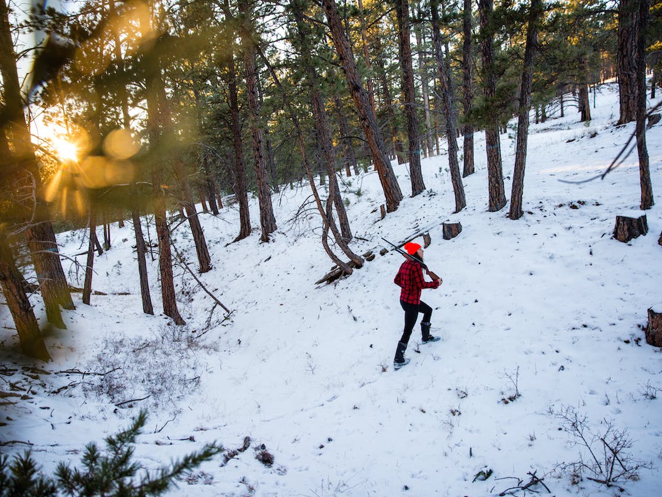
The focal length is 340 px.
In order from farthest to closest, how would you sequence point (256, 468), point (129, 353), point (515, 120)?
point (515, 120)
point (129, 353)
point (256, 468)

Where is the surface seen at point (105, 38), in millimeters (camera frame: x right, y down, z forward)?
(-1516, -1415, 2316)

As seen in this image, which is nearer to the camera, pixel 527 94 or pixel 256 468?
pixel 256 468

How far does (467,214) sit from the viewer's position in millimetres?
10955

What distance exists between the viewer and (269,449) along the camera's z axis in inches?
194

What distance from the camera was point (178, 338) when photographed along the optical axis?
9626 millimetres

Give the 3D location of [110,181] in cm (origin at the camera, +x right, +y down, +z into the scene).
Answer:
(-178, -54, 277)

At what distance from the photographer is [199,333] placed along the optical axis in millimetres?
10684

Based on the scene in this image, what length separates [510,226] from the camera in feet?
30.8

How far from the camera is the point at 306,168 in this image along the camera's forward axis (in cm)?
1007

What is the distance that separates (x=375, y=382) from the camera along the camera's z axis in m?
6.13

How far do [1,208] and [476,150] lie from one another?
25.0 metres

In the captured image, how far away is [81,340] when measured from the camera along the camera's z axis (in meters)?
8.01

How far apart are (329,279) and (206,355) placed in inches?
172

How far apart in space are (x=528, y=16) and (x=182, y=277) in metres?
16.3

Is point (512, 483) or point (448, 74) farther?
point (448, 74)

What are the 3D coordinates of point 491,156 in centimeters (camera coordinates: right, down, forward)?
(481, -275, 991)

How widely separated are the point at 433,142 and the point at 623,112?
778 inches

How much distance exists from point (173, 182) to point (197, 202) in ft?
126

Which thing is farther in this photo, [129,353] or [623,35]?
[623,35]

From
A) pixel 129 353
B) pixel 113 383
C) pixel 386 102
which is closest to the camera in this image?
pixel 113 383

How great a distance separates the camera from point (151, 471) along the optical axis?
11.8 feet

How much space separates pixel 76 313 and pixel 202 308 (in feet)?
14.2
